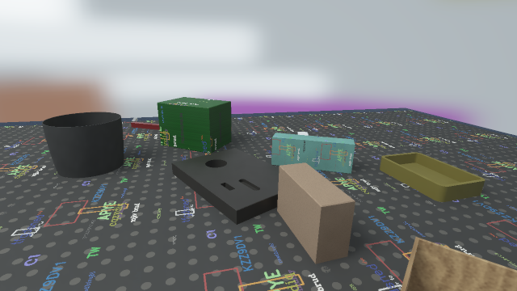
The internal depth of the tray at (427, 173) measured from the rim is 0.02 meters.
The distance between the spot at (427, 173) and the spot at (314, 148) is 0.18 meters.
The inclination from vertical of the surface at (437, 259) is 0 deg.
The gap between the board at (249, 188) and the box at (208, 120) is 0.04 meters.
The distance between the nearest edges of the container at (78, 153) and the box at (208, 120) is 0.08 meters.
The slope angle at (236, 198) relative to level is 0 deg.
